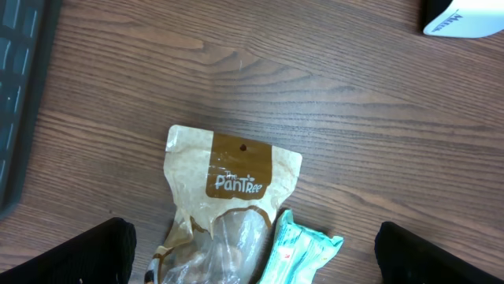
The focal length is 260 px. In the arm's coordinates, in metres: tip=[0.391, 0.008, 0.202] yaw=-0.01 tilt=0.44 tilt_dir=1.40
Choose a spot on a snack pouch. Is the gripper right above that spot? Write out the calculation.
Snack pouch: pixel (231, 173)
Going straight down, the gripper lands at: (240, 173)
Error right in the image ≈ -0.008 m
Error up in the image ≈ 0.000 m
Image right, in the arm's axes = (cos(yaw), sin(yaw)) = (cos(-0.01), sin(-0.01)) = (1.000, -0.010)
Image up, in the arm's axes = (-sin(yaw), cos(yaw)) = (0.010, 1.000)
Move = error right * image right + error up * image up = -0.008 * (1.000, -0.010) + 0.000 * (0.010, 1.000) = (-0.008, 0.000) m
Target = tip + move = (0.391, 0.008) + (-0.008, 0.000) = (0.383, 0.008) m
Distance to move = sqrt((-0.008)^2 + 0.000^2) = 0.008 m
Lined up (within 0.02 m)? 0.008 < 0.02, so yes
